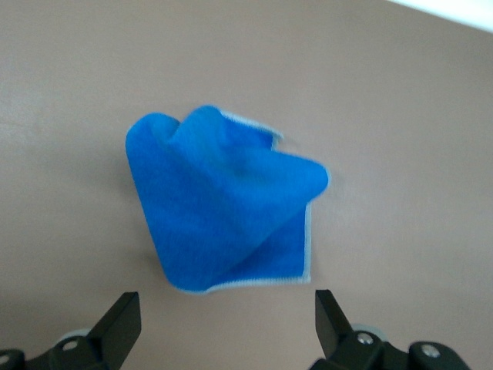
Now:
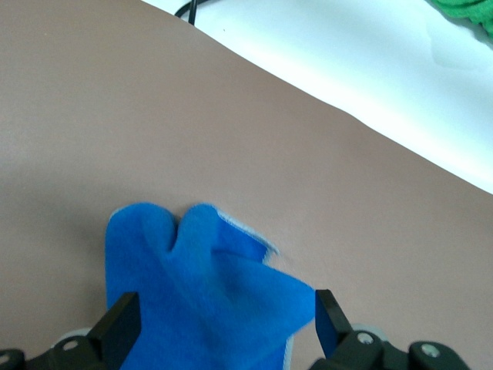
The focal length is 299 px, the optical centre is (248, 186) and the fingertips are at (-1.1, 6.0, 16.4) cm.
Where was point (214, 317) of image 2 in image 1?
[222, 188]
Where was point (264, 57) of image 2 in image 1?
out of view
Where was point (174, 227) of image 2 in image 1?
[177, 125]
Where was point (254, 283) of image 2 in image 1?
[261, 164]
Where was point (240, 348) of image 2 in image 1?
[253, 214]
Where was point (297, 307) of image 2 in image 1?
[304, 179]
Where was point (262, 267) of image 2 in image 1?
[269, 152]
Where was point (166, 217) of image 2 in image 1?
[171, 120]
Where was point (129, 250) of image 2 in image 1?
[148, 157]
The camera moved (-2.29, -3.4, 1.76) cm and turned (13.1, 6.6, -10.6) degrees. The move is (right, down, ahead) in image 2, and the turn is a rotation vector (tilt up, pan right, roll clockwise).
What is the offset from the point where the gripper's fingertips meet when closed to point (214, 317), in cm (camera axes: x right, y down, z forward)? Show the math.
In image 1: (222, 188)
Lens distortion: small
Corrected for the turn = (222, 188) rotated by (-13.1, -6.6, 10.6) degrees = (179, 250)
Disparity in y = 250 - 317 = -67 px
Pixels from centre = 250 - 186 = 64 px
Depth = (focal length * move down - pixels from centre * move ahead) / disparity = (299 * (-3.4) - 64 * 1.76) / (-67) = (-1016.6 - 112.64) / (-67) = -1129.24 / (-67) = 16.9 cm
Right of the camera = (x - centre x) * depth / focal length = (214 - 248) * 16.9 / 299 = -1.9 cm
Down from the camera = (y - centre y) * depth / focal length = (317 - 186) * 16.9 / 299 = 7.4 cm
From the fingertips = (right, down, depth) - fingertips = (-1.9, 7.4, 16.9) - (-1.1, 6.0, 16.4) = (-0.8, 1.4, 0.5) cm
Would the fingertips close on that exact spot? maybe
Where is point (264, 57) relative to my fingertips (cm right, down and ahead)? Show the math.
In image 1: out of view, so can't triangulate
Estimated depth ~ 30.9 cm
Right of the camera = (x - centre x) * depth / focal length = (264 - 248) * 30.9 / 299 = 1.7 cm
Down from the camera = (y - centre y) * depth / focal length = (57 - 186) * 30.9 / 299 = -13.3 cm
From the fingertips = (right, down, depth) - fingertips = (1.7, -13.3, 30.9) - (-1.1, 6.0, 16.4) = (2.8, -19.3, 14.5) cm
Would the fingertips close on that exact spot? no
